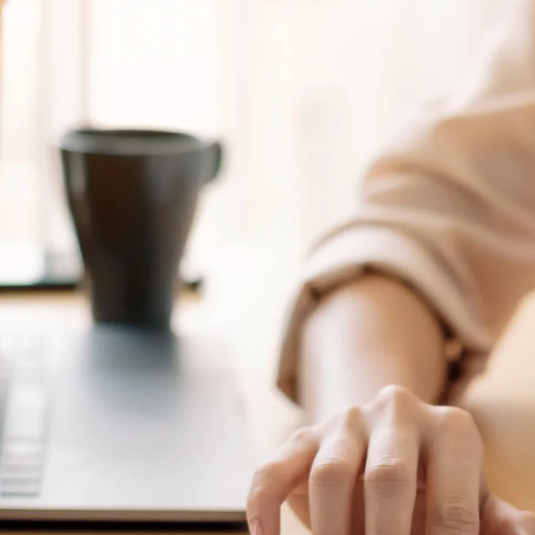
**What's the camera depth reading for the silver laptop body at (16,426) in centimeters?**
80.9 cm

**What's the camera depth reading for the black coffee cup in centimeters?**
97.3 cm

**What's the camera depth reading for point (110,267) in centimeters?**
98.7 cm

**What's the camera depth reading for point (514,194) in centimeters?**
92.7 cm

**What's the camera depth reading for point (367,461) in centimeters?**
66.5 cm

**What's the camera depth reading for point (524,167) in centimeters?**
92.2 cm

